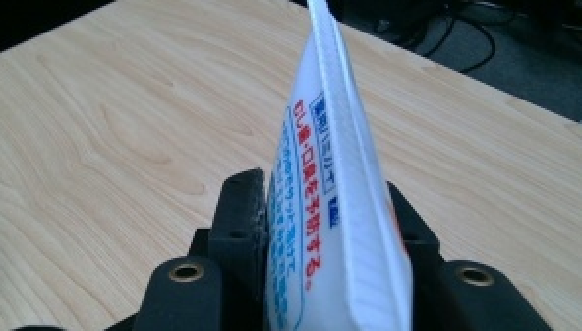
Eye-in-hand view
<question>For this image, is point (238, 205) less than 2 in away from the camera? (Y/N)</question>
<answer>N</answer>
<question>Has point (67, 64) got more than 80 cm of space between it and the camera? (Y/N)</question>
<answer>N</answer>
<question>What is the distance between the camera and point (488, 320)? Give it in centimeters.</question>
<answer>6.3 cm</answer>
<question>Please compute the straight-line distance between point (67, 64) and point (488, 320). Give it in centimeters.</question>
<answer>43.4 cm</answer>
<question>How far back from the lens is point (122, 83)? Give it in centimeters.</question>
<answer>37.9 cm</answer>
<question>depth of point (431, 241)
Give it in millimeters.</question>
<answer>83 mm</answer>
